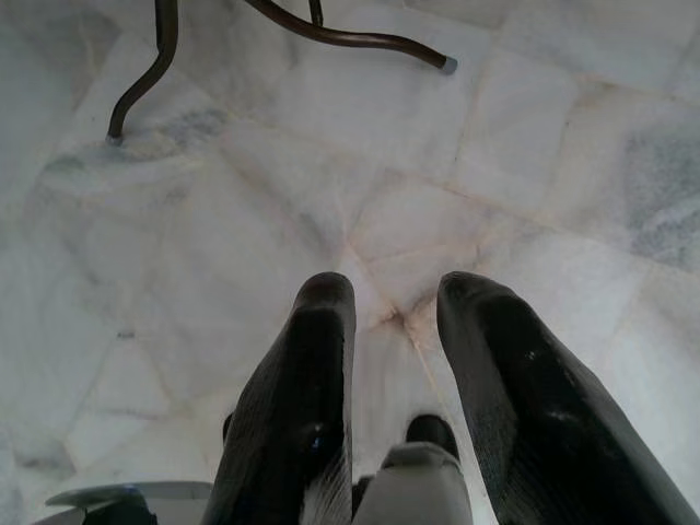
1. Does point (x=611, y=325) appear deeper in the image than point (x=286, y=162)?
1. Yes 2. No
2
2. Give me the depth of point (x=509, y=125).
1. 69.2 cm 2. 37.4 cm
1
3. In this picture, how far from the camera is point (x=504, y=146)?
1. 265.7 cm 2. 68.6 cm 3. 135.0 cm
2
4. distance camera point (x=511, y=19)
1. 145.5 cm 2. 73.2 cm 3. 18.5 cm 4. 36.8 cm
2
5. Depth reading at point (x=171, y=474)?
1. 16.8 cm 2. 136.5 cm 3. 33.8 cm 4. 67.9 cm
4
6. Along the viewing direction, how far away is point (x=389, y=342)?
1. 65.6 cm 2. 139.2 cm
1
